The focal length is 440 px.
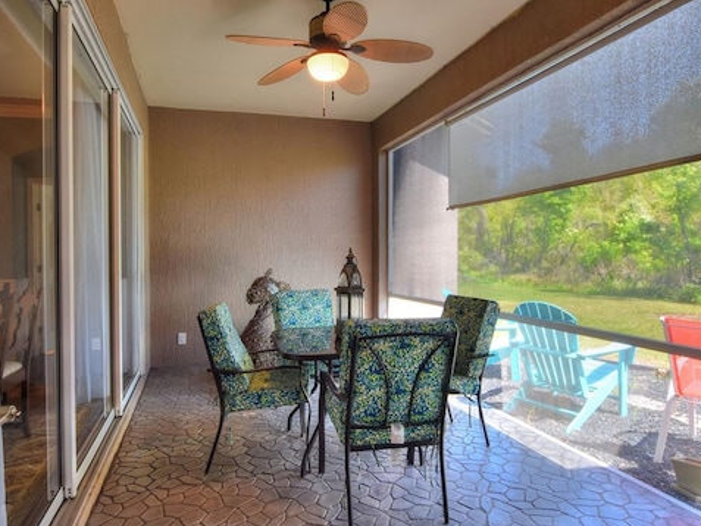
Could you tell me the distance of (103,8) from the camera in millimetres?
2465

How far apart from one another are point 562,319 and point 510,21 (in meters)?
2.03

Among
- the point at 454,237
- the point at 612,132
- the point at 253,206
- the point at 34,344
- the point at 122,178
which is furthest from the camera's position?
the point at 253,206

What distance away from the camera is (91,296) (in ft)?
7.82

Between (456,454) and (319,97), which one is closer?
(456,454)

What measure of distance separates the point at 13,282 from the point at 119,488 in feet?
4.24

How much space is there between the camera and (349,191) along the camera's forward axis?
17.5 feet

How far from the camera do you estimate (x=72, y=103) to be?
6.53 ft

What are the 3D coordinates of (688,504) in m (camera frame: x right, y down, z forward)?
(1.66, 1.19, 2.24)

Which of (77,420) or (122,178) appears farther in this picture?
(122,178)

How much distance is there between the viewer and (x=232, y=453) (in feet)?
8.84

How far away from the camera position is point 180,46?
133 inches

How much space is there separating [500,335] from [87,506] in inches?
121

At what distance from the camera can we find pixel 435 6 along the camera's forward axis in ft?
9.55

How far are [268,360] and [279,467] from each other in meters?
1.20

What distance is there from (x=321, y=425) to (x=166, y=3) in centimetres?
276

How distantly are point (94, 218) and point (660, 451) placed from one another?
3406 millimetres

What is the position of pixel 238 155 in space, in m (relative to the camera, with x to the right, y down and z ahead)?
(-1.25, -1.20, 4.93)

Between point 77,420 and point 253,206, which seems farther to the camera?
point 253,206

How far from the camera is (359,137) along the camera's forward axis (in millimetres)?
5377

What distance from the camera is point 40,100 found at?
175 centimetres

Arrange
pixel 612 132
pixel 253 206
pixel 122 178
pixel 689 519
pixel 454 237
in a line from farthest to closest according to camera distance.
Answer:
pixel 253 206, pixel 454 237, pixel 122 178, pixel 612 132, pixel 689 519

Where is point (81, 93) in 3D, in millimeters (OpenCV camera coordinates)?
(-1384, -871, 2239)
